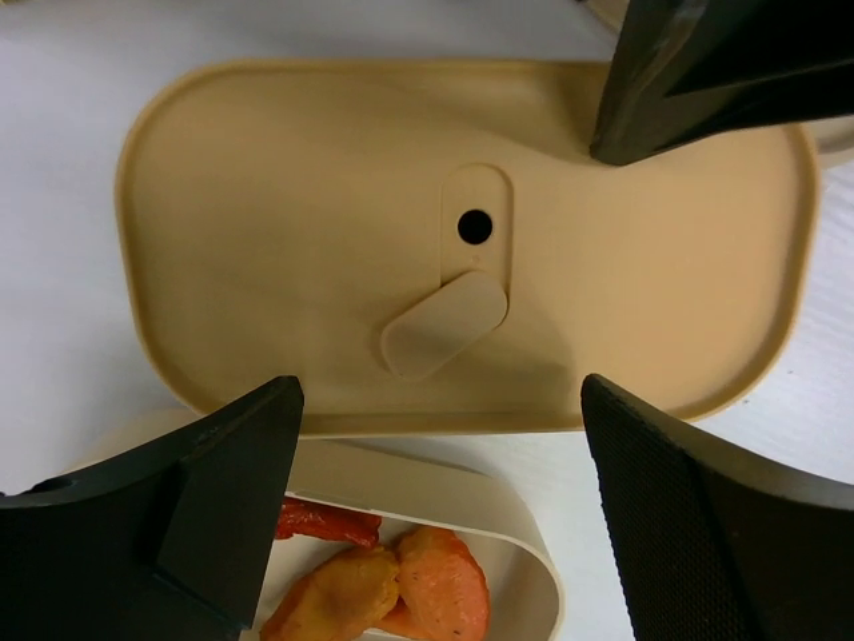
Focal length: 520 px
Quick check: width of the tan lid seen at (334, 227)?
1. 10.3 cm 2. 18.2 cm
1. 10.3 cm
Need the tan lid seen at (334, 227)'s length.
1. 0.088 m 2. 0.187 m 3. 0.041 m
2. 0.187 m
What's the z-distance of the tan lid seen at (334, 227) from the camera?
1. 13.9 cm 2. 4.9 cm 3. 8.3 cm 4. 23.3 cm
1. 13.9 cm
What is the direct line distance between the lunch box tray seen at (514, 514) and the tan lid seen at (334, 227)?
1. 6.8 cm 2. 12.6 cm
2. 12.6 cm
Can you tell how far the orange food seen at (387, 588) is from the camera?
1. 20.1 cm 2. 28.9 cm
1. 20.1 cm
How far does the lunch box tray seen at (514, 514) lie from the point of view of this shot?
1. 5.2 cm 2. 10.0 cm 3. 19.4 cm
3. 19.4 cm
